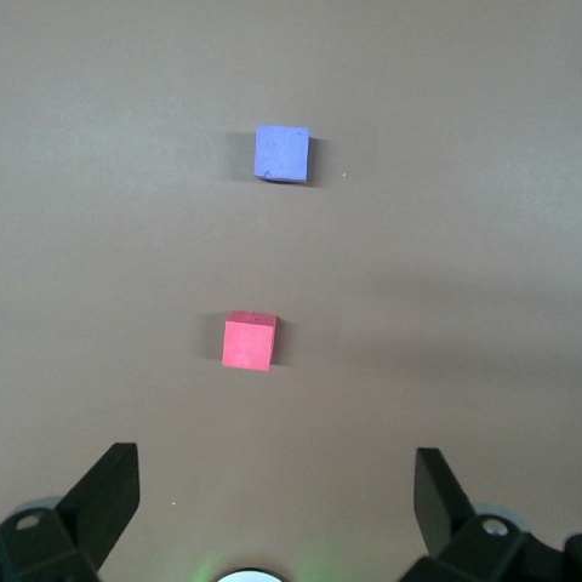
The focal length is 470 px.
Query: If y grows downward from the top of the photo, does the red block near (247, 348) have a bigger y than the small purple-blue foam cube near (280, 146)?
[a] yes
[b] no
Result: a
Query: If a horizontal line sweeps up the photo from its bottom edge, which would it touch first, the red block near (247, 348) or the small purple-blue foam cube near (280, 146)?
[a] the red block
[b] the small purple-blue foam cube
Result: a
